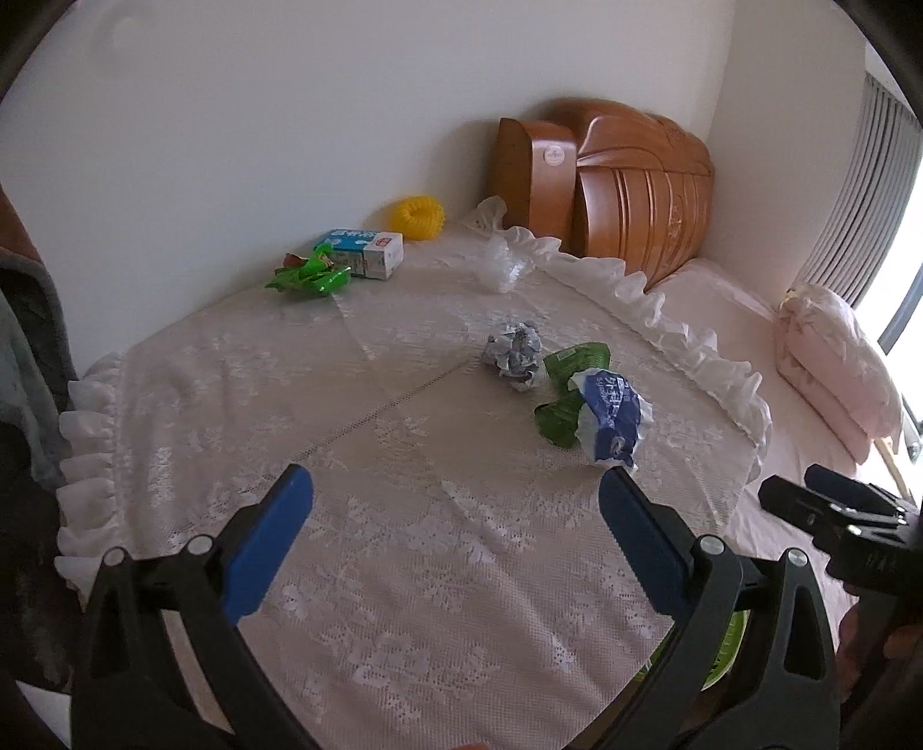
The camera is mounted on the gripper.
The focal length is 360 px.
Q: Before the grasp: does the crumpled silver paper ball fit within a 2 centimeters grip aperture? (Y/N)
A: N
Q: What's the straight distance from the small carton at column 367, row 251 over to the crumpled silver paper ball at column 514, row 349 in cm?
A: 23.3 centimeters
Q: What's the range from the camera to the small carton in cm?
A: 40.8 centimeters
